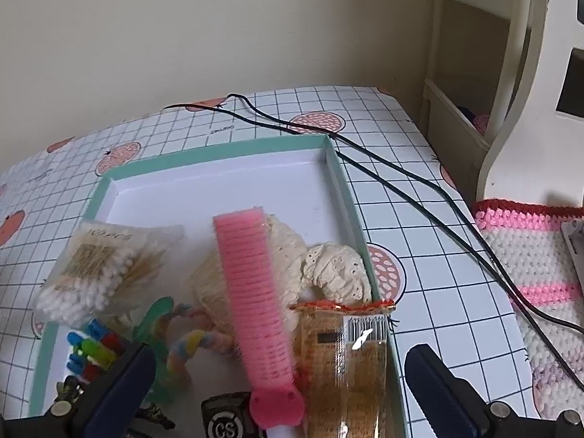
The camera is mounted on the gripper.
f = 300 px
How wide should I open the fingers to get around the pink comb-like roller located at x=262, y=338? 2.1 cm
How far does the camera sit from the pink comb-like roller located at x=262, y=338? 12.7 cm
